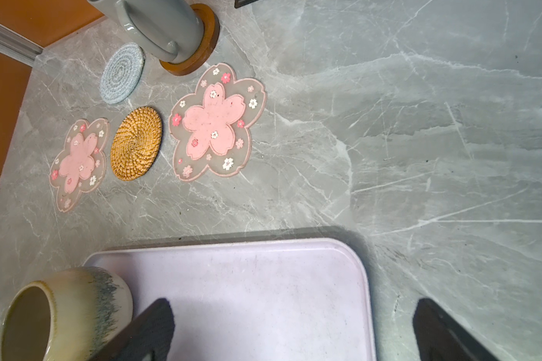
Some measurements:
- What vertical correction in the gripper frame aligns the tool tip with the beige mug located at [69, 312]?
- down by 13.6 cm
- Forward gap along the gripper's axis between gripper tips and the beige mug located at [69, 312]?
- 9.5 cm
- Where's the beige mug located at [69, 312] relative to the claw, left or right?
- left
